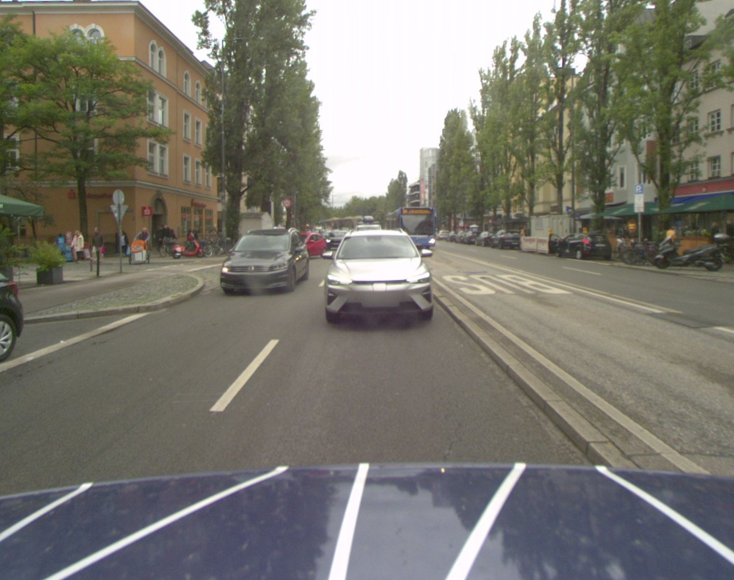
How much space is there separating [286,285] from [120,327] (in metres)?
3.88

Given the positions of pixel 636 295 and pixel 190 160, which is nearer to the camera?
pixel 636 295

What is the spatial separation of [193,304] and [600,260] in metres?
21.6

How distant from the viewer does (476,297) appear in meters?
10.3

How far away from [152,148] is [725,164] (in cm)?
3910

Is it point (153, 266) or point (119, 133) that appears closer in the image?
point (153, 266)

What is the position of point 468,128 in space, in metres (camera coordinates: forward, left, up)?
(74.41, -16.93, 27.03)

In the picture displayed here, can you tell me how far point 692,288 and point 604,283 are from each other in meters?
2.20

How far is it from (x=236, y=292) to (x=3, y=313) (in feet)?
18.2

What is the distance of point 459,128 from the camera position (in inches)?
2957

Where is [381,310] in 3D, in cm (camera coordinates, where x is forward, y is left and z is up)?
(690, -21, -27)

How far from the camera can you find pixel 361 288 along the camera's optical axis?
695 cm

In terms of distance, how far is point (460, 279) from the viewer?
1373 cm

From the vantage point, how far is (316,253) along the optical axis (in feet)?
84.1

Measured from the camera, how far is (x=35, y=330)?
8.22 metres

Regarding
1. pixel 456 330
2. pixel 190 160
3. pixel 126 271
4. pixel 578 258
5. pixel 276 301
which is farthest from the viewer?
pixel 190 160

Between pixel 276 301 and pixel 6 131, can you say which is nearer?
pixel 276 301

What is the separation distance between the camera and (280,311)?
32.3ft

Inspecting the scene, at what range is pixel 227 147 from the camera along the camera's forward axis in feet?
101

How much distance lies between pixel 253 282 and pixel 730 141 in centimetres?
3167

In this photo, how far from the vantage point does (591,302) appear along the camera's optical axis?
9471 mm

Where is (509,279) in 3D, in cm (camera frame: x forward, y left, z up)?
(1372, -420, 36)

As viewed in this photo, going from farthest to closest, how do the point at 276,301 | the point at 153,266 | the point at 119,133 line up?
the point at 119,133
the point at 153,266
the point at 276,301
